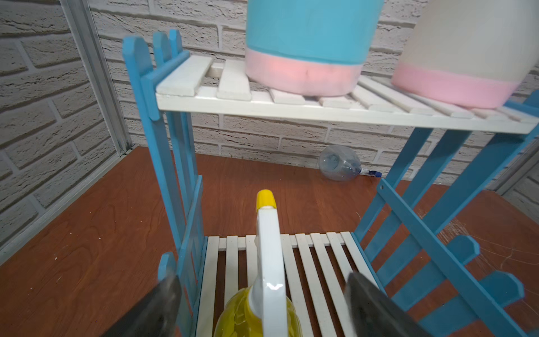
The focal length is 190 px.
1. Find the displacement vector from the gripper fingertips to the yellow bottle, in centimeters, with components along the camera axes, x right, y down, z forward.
[0.3, 2.3, 0.6]
